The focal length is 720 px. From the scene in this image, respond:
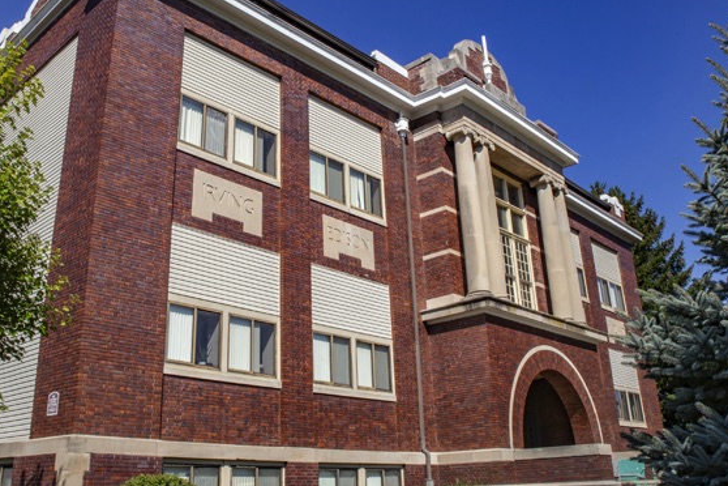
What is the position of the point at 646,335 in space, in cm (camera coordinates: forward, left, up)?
(838, -315, -102)

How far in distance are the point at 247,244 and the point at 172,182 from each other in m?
2.49

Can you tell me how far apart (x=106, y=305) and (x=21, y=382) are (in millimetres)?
3309

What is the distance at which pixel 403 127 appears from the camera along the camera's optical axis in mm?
23257

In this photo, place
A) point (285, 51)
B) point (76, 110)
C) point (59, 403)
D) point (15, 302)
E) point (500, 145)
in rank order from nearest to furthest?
1. point (15, 302)
2. point (59, 403)
3. point (76, 110)
4. point (285, 51)
5. point (500, 145)

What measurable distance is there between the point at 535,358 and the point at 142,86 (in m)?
14.0

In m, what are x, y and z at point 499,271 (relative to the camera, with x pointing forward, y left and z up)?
(22.34, -4.08, -0.84)

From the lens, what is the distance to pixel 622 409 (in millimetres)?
31753

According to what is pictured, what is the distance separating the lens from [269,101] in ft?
63.7

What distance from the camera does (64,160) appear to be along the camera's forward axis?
1642 centimetres

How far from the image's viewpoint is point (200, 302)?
622 inches

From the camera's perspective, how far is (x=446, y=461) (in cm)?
2026

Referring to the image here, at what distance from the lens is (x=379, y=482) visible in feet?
62.2

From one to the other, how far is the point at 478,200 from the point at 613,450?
1088 cm

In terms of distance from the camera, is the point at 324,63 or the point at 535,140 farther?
the point at 535,140

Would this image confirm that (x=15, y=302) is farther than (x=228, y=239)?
No

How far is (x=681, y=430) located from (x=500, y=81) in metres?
20.6

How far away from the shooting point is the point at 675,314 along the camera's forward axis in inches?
334

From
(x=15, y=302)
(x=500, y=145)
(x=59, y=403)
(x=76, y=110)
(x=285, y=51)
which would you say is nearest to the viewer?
(x=15, y=302)

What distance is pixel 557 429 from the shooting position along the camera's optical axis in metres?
25.8

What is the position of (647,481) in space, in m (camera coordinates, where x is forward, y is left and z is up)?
(20.03, -7.48, -6.29)

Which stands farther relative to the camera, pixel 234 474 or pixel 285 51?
pixel 285 51

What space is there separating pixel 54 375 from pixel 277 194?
23.7 feet
